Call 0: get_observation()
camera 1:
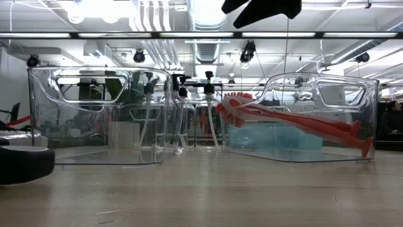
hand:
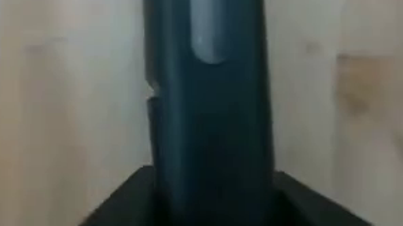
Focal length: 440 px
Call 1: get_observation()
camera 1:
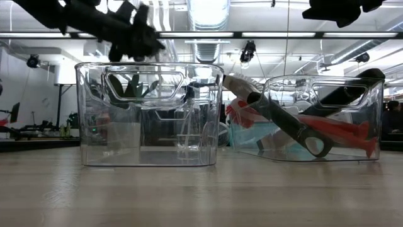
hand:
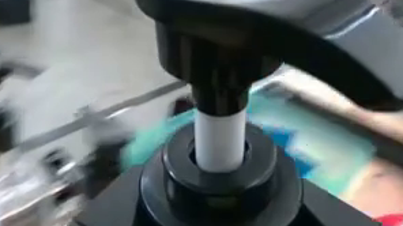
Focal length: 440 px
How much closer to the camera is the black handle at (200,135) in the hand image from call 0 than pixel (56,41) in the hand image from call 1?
275.6 centimeters

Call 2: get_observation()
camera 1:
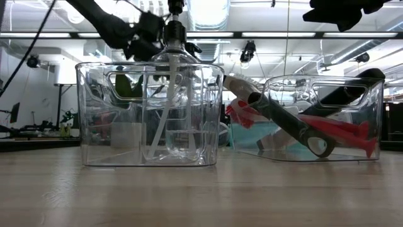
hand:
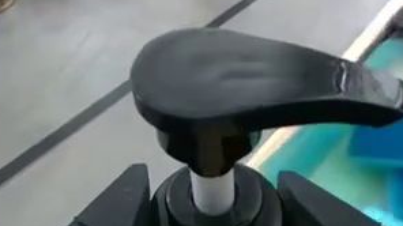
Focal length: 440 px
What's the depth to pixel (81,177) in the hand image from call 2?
150.7 centimeters

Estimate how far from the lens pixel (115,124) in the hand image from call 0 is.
11.7 centimeters

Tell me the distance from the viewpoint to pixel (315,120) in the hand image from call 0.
12.8 centimeters

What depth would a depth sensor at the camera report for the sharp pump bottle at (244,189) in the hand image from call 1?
8.1 centimeters

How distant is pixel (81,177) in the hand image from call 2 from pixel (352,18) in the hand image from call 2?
155.8 centimeters

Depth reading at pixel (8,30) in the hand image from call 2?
236.1 centimeters

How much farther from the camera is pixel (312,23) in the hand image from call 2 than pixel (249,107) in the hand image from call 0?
215.3 centimeters

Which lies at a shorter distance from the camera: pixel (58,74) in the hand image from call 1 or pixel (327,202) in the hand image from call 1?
Pixel (327,202) in the hand image from call 1

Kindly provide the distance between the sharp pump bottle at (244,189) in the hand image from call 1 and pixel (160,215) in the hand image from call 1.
1.7 centimeters

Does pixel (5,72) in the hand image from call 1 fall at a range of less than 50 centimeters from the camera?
Yes

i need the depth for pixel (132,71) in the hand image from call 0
11.8 centimeters

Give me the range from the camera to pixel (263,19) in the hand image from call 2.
229.9 centimeters

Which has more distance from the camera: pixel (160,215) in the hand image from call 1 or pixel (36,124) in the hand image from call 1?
Pixel (36,124) in the hand image from call 1

